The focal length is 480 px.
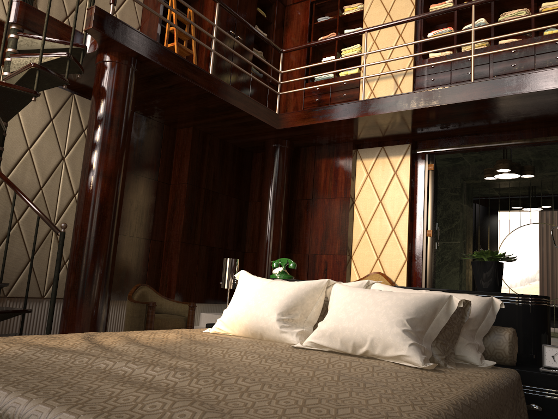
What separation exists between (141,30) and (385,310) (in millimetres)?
4175

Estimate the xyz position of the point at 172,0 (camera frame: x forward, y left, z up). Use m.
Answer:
(4.73, 1.04, 2.04)

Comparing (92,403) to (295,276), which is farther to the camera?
(295,276)

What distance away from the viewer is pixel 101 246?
3.33m

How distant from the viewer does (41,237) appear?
3.95 meters

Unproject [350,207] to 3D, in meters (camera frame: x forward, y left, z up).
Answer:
(5.09, -0.75, 0.02)

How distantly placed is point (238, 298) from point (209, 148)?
3.39m

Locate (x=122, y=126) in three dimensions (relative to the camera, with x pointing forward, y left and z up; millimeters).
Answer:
(3497, 1130, 597)

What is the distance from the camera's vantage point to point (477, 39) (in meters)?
5.09

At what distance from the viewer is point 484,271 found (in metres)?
2.31

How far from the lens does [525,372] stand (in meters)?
1.87

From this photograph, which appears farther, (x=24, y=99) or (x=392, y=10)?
(x=392, y=10)

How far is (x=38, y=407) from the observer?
2.83 ft

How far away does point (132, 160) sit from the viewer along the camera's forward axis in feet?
15.5

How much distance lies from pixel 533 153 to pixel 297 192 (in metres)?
2.69

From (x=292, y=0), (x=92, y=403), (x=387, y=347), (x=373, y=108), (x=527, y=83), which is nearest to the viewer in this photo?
(x=92, y=403)

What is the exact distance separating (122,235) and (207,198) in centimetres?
102

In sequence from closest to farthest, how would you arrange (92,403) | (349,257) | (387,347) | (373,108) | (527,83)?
1. (92,403)
2. (387,347)
3. (527,83)
4. (373,108)
5. (349,257)

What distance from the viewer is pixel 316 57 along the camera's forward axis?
19.9ft

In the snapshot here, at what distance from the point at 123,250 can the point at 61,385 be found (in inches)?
148

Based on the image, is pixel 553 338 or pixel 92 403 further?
pixel 553 338

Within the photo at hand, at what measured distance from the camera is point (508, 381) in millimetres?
1631

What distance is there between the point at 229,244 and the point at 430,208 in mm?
2230
